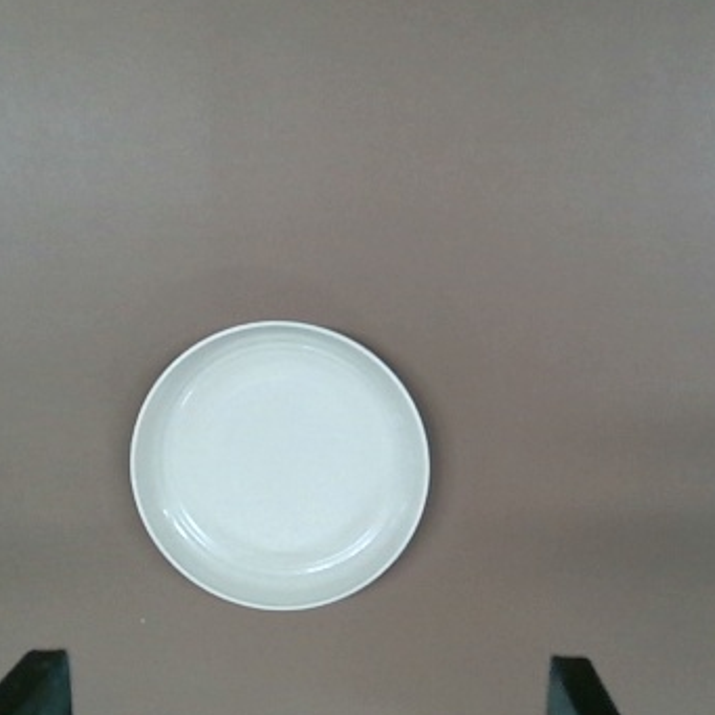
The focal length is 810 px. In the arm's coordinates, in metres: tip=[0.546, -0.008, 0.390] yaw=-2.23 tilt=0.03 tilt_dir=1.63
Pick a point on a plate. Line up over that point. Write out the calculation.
Plate: at (277, 439)
Where the gripper would land: (363, 388)
Gap right in the image ≈ -0.059 m
Gap up in the image ≈ -0.035 m
Image right, in the arm's axes = (cos(yaw), sin(yaw)) = (cos(-2.23), sin(-2.23)) = (-0.612, -0.790)
Image up, in the arm's axes = (-sin(yaw), cos(yaw)) = (0.790, -0.612)
Move = gap right × image right + gap up × image up = -0.059 × (-0.612, -0.790) + (-0.035) × (0.790, -0.612) = (0.008, 0.068) m
Target = tip + move = (0.546, -0.008) + (0.008, 0.068) = (0.554, 0.060) m
Distance to move = √(0.008² + 0.068²) = 0.068 m
Lined up before moving (within 0.02 m)? 0.068 ≥ 0.02, so no
